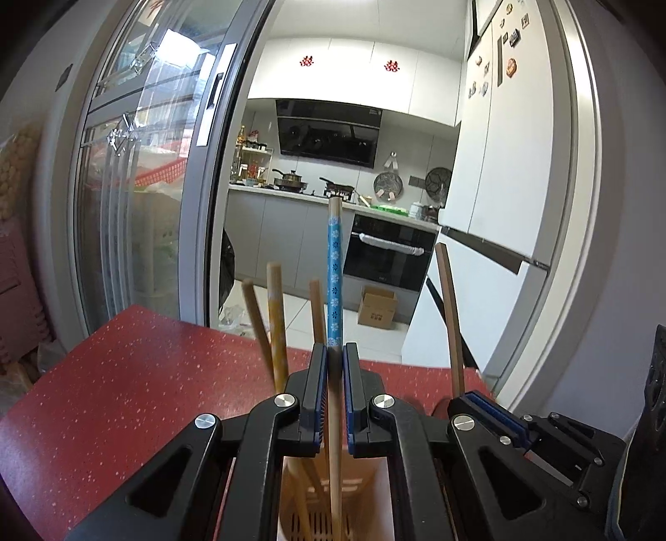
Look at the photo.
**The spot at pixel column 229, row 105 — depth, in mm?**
Around 349 mm.

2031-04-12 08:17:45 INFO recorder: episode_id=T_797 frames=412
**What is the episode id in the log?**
T_797

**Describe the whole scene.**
A black gripper reaches over a red speckled table, with a blue-patterned stick between its jaws and several wooden utensils standing in a holder. Behind it, an open sliding glass door leads to a kitchen with white upper cabinets, grey lower cabinets, a black range hood and pans on the stove. A cardboard box sits on the kitchen's tiled floor, and a tall white fridge stands to the right.

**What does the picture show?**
A robotic gripper is at a blue-patterned stick among wooden utensils on a red table, with a kitchen visible through a doorway behind.

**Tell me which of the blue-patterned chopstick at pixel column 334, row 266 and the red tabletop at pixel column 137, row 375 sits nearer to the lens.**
The blue-patterned chopstick, it seems.

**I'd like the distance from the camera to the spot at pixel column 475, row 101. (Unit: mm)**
Looks like 815 mm.

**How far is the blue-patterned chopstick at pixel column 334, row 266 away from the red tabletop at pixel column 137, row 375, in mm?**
Roughly 355 mm.

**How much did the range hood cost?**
The photo can't show what the range hood cost.

